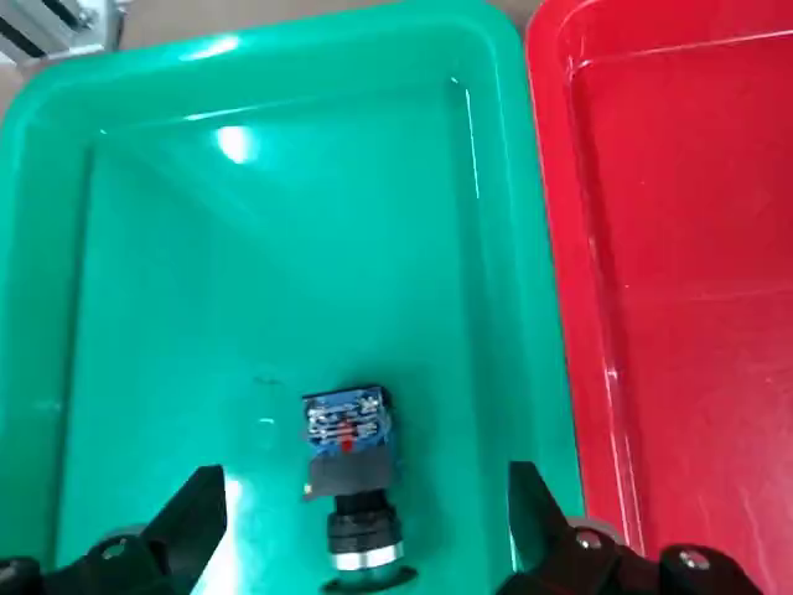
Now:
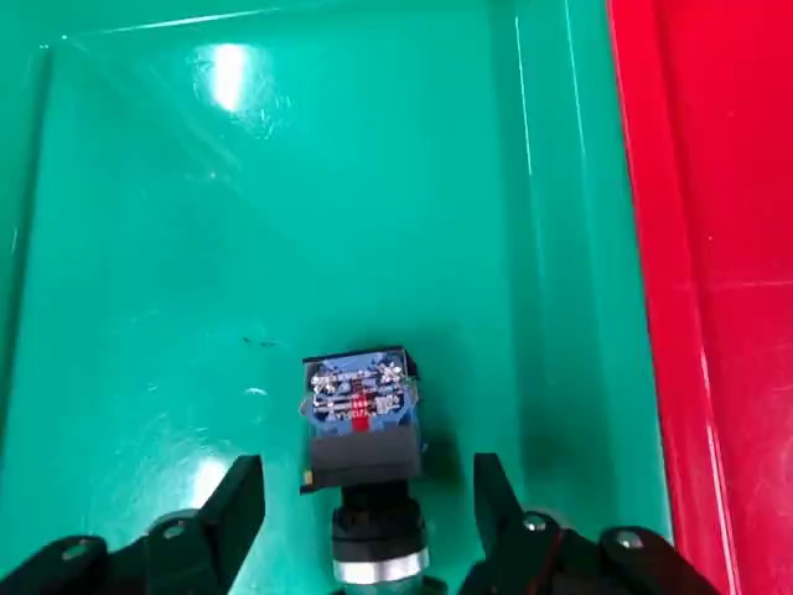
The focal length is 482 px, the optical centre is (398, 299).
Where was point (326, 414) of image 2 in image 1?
[320, 439]
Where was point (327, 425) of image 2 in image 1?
[320, 448]
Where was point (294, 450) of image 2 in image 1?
[298, 467]
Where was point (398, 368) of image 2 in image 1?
[375, 401]
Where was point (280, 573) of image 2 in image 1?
[289, 566]
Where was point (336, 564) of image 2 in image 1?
[330, 556]
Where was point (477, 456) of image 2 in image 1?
on the gripper
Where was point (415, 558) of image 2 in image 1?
[392, 549]
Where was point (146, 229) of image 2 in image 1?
[175, 289]
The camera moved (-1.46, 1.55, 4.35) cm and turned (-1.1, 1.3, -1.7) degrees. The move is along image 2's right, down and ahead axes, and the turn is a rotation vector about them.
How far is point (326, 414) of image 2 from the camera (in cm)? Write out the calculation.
Same point in image 1: (320, 439)
Lens distortion: small
With the camera's turn undone = (320, 439) rotated by (1.1, -1.3, 1.7) degrees = (305, 427)
Shift in x = 305 - 326 = -21 px
Pixels from centre = 305 - 398 = -93 px
Depth = (focal length · move right - pixels from centre · move ahead) / shift = (482 · (-1.46) - (-93) · 4.35) / (-21) = (-703.72 - (-404.55)) / (-21) = -299.17 / (-21) = 14.2 cm
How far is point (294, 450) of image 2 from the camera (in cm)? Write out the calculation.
Same point in image 1: (298, 467)
Lens distortion: small
With the camera's turn undone = (298, 467) rotated by (1.1, -1.3, 1.7) degrees = (282, 454)
Shift in x = 282 - 294 = -12 px
Pixels from centre = 282 - 398 = -116 px
Depth = (focal length · move right - pixels from centre · move ahead) / shift = (482 · (-1.46) - (-116) · 4.35) / (-12) = (-703.72 - (-504.6)) / (-12) = -199.12 / (-12) = 16.6 cm
